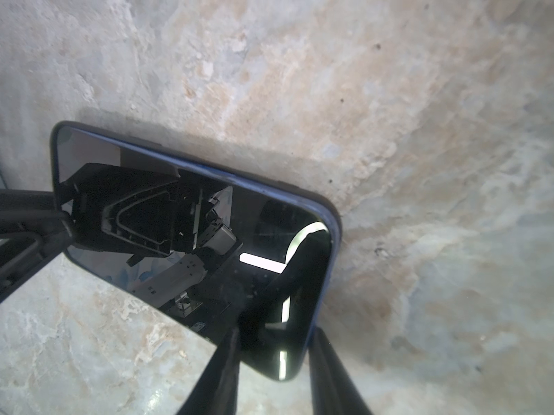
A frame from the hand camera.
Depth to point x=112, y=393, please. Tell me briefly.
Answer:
16.5cm from the camera.
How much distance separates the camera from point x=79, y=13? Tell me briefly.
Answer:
Around 11.2cm.
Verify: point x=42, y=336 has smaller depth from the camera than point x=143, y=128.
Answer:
No.
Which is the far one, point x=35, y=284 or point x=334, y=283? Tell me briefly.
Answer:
Point x=35, y=284, I'd say.
